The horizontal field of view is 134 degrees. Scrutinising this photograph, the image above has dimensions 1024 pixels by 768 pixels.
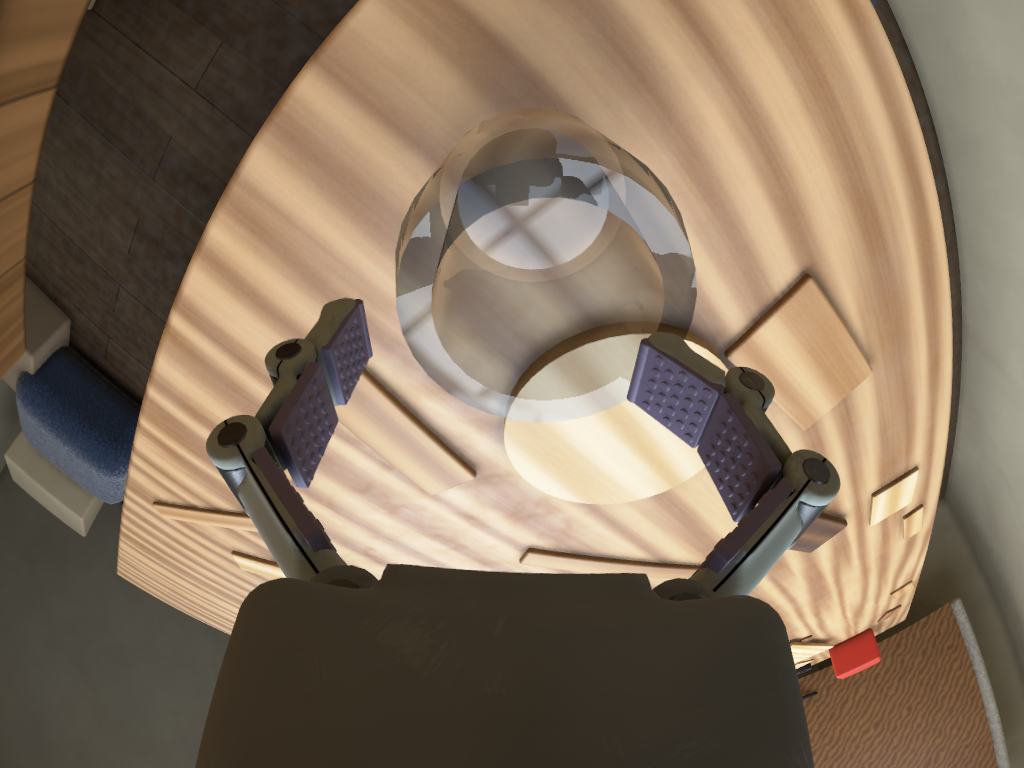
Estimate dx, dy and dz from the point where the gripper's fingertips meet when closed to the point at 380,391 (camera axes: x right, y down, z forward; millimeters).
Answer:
(-91, 21, 143)

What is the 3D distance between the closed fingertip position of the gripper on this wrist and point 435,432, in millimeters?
194

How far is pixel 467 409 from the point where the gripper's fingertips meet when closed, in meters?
0.169

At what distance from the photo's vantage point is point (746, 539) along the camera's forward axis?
7.0 centimetres

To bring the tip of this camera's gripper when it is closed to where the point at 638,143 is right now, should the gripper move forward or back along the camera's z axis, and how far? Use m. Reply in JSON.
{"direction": "forward", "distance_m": 0.048}

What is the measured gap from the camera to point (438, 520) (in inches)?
15.54

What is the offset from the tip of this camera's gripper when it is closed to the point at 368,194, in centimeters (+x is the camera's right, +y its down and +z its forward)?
(-7.8, -8.3, 6.5)

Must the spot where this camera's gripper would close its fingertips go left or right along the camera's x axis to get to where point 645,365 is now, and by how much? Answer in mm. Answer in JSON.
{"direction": "right", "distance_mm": 35}

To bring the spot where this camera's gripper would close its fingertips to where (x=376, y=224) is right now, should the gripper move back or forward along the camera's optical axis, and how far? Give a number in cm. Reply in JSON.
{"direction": "forward", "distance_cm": 7.6}

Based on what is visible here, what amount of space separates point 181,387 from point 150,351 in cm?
129.4

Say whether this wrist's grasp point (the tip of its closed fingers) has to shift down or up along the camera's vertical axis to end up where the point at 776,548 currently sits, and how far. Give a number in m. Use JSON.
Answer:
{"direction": "down", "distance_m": 0.050}

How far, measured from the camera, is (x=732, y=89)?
6.42 inches

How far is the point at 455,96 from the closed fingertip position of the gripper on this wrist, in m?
0.128

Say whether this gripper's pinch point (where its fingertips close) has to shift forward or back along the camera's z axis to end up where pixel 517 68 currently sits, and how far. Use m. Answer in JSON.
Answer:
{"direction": "forward", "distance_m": 0.026}

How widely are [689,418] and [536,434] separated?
187mm

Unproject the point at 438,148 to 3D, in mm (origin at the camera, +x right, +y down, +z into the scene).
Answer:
(-36, -115, 190)

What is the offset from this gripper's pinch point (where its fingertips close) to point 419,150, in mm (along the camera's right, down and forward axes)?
(-49, -99, 51)

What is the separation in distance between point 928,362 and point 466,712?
45.1 cm

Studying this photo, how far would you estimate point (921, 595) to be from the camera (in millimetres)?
1661

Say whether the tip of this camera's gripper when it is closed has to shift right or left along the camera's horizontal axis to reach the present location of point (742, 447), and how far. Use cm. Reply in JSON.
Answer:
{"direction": "right", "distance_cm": 5.2}
